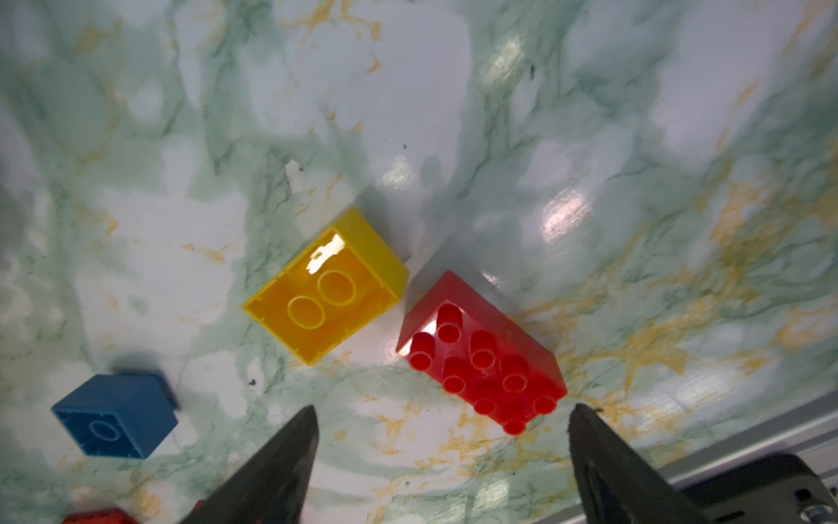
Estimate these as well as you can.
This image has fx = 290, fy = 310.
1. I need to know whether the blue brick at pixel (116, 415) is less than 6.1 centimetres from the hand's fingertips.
no
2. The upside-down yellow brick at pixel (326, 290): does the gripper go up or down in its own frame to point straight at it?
up
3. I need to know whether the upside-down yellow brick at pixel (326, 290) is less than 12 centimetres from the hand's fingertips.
yes
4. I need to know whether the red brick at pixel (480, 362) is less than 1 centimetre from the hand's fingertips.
no
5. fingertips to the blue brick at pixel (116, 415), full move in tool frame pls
left 14.1 centimetres, down 2.8 centimetres, forward 2.5 centimetres
